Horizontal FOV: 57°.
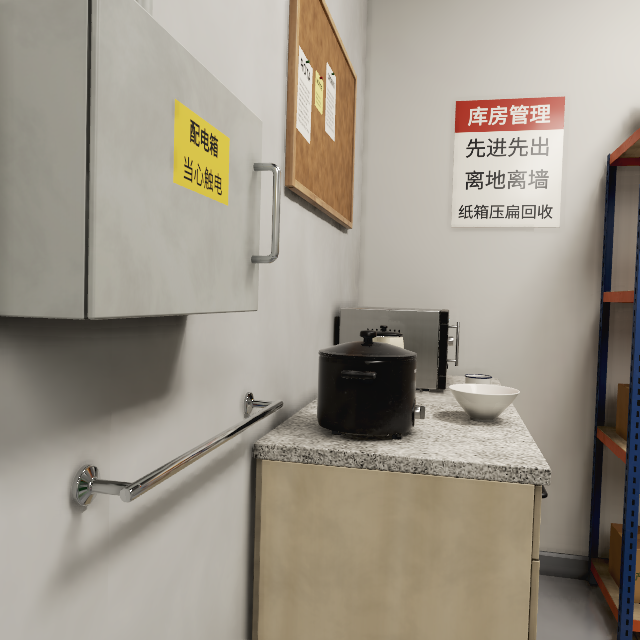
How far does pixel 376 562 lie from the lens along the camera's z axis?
1242 mm

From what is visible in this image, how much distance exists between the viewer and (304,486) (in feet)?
4.173

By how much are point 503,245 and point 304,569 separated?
1.748 m

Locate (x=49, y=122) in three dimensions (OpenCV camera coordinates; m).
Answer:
(-0.235, -0.171, 0.509)

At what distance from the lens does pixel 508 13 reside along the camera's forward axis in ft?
8.249

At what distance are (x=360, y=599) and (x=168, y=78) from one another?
109.0 centimetres

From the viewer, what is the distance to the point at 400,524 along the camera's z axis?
4.031 feet

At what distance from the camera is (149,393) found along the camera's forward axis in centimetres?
84.7

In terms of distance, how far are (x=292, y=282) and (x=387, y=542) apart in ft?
2.298

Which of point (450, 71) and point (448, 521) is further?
point (450, 71)

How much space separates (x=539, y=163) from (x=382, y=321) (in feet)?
3.474

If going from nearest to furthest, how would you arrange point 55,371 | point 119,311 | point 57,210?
point 57,210
point 119,311
point 55,371

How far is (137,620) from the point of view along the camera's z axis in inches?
32.98

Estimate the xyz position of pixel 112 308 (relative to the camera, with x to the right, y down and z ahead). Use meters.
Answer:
(-0.188, -0.010, 0.532)

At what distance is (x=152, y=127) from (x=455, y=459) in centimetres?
90.0

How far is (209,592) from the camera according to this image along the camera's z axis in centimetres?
109.4

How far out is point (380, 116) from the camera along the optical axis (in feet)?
8.685

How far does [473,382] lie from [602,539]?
1.171 meters

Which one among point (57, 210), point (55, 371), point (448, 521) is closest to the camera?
point (57, 210)

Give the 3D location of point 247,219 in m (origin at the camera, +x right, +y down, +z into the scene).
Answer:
(-0.107, -0.149, 0.870)

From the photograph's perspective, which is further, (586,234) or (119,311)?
(586,234)

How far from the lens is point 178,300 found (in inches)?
25.99

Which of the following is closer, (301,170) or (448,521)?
(448,521)
